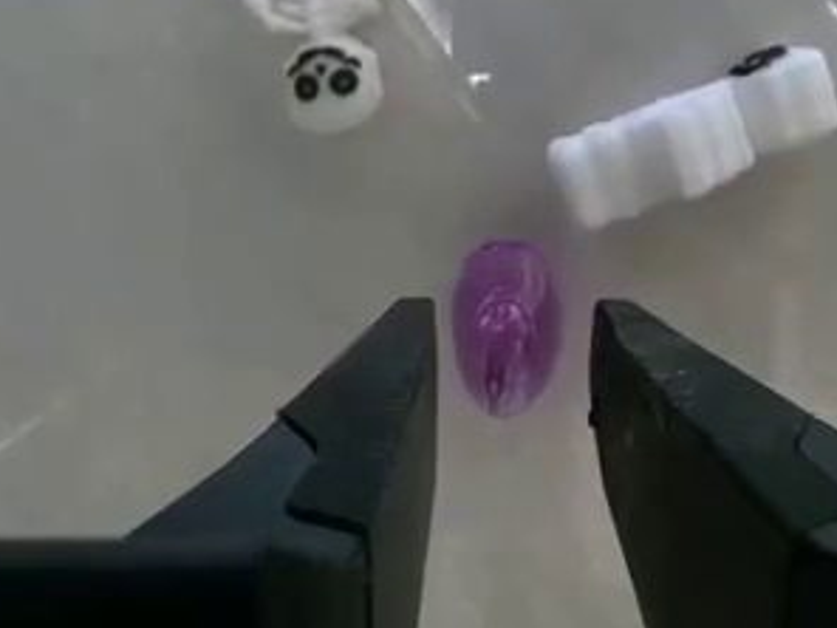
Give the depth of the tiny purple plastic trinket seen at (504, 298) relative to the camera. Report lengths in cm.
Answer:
11.7
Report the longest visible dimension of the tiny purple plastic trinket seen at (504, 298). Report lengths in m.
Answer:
0.022
